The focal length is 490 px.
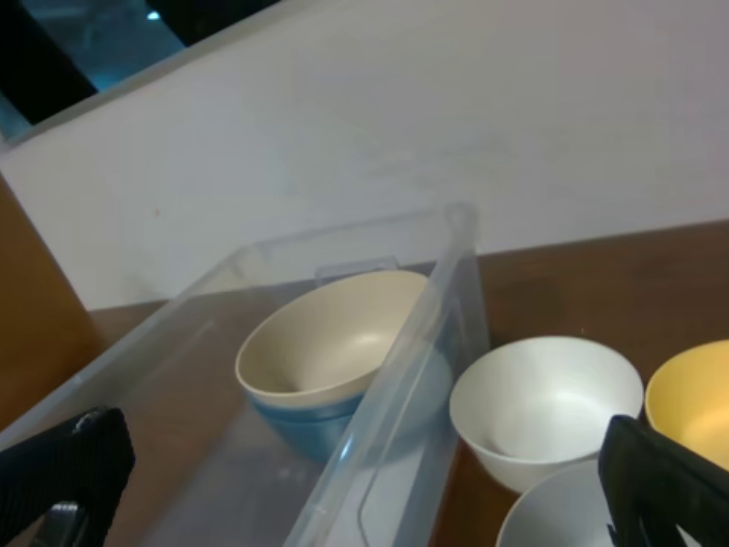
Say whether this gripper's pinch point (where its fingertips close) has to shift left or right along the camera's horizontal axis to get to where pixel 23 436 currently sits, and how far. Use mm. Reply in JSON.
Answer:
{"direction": "left", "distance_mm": 227}

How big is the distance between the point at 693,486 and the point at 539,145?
20.82 inches

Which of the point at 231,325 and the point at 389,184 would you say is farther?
the point at 389,184

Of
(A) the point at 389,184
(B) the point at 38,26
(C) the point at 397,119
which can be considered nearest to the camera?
(C) the point at 397,119

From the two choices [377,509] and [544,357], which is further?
[544,357]

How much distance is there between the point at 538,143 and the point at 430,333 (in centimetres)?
34.0

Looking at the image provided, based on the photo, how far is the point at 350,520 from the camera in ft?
0.596

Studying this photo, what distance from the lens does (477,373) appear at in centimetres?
35.5

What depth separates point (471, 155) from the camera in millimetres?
580

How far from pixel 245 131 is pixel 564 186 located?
426mm

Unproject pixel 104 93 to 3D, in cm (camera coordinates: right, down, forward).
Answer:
(-42.4, -29.3, 78.9)

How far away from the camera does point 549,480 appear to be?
259mm

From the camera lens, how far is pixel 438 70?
54.8 cm

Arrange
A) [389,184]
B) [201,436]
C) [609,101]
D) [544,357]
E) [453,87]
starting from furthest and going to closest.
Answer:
[389,184] → [453,87] → [609,101] → [201,436] → [544,357]

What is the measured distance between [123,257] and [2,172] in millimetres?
333

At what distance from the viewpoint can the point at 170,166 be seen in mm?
775

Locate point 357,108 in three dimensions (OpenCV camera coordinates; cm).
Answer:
(-0.9, -20.3, 60.6)

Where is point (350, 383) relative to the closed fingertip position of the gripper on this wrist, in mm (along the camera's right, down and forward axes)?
(-8, 34, 212)

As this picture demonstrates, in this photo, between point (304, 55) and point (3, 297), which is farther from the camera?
point (3, 297)

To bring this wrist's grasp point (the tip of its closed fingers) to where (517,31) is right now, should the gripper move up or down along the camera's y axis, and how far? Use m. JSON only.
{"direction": "up", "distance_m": 0.281}

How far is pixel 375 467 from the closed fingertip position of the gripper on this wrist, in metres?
0.118

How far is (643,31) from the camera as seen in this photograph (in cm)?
46.0

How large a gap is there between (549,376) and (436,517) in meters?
0.129

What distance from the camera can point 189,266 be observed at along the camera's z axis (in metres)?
0.873

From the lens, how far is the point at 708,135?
481 millimetres

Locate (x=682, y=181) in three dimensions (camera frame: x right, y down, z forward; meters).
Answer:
(0.329, -0.095, 0.510)

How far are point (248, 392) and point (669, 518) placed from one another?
30.1cm
